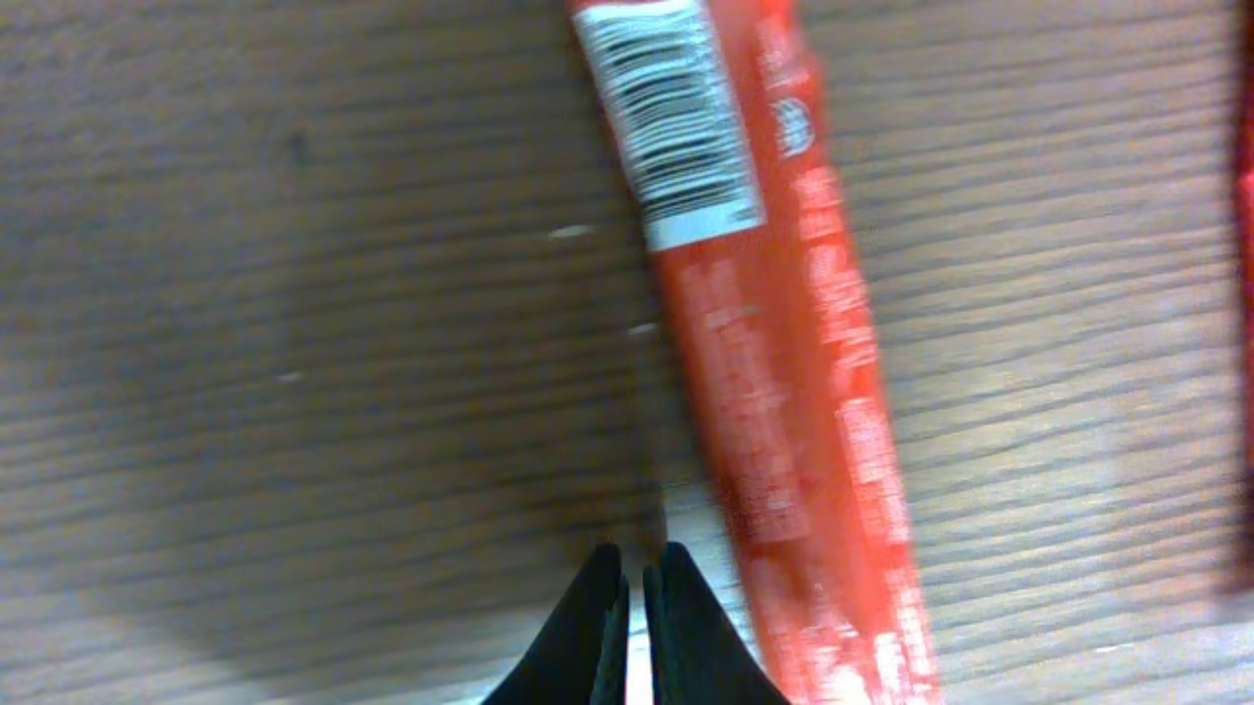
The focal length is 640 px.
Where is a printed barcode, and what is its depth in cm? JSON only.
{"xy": [651, 42], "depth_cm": 7.7}
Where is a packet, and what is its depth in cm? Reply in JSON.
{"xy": [702, 65], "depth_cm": 7.7}
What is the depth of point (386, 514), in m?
0.094
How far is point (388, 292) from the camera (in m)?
0.090
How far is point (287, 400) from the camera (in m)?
0.090
